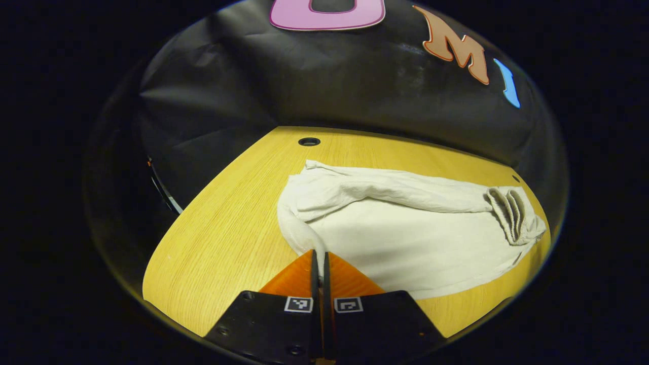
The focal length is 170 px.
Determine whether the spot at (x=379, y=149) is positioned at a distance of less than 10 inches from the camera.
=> no
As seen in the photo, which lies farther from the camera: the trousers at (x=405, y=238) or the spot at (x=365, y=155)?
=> spot at (x=365, y=155)
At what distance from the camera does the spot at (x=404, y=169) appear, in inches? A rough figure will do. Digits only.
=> 11
